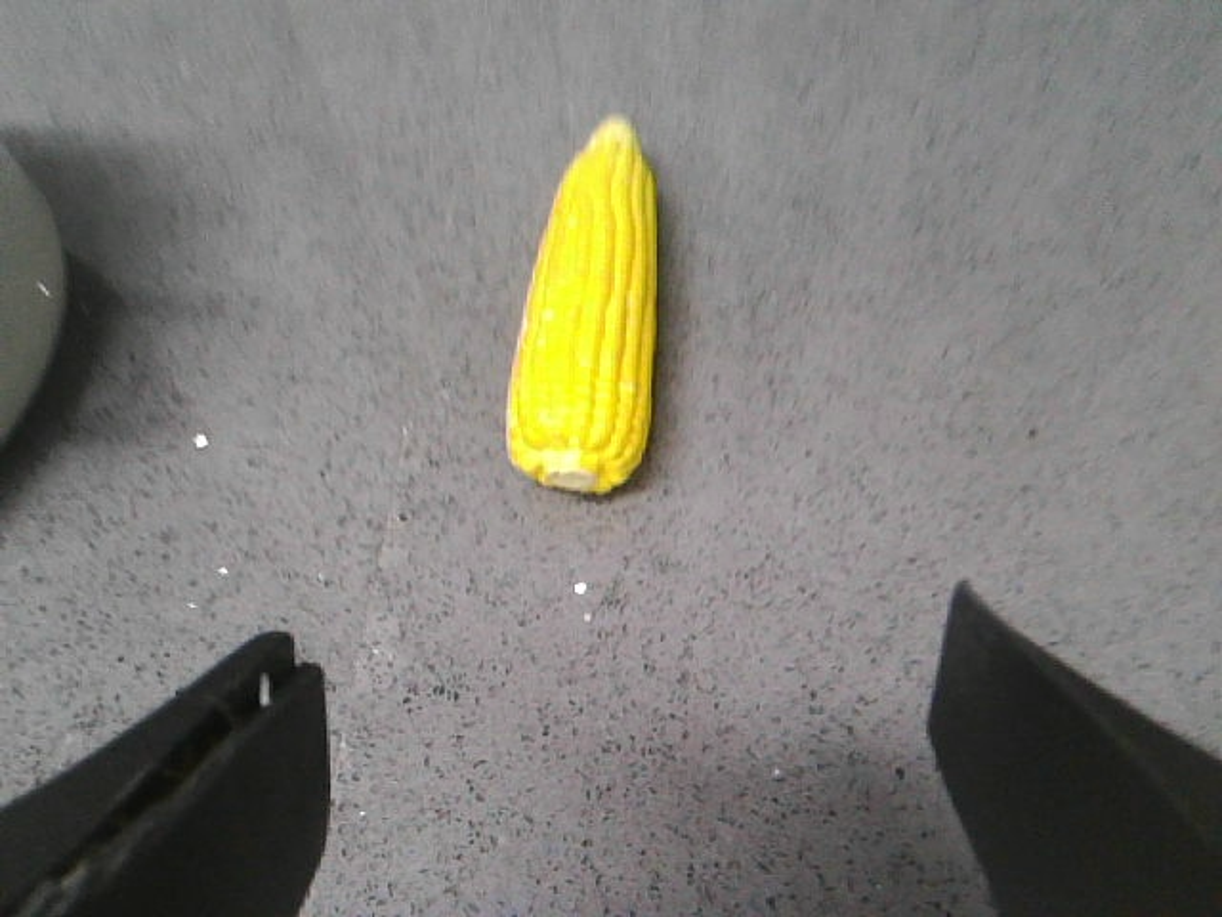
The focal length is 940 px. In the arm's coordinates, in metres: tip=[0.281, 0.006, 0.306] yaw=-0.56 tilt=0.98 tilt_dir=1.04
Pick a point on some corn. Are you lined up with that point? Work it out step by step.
Corn: pixel (583, 363)
Going straight down, the gripper lands: below the picture
Error right in the picture ≈ -0.020 m
Error up in the picture ≈ 0.168 m
Picture right, in the arm's axes = (cos(yaw), sin(yaw)) = (cos(-0.56), sin(-0.56)) = (0.847, -0.531)
Picture up, in the arm's axes = (-sin(yaw), cos(yaw)) = (0.531, 0.847)
Move = error right * picture right + error up * picture up = -0.020 * (0.847, -0.531) + 0.168 * (0.531, 0.847) = (0.072, 0.153) m
Target = tip + move = (0.281, 0.006) + (0.072, 0.153) = (0.353, 0.159) m
Length of the move = sqrt(0.072^2 + 0.153^2) = 0.169 m
Lined up (within 0.02 m)? 0.169 >= 0.02, so no
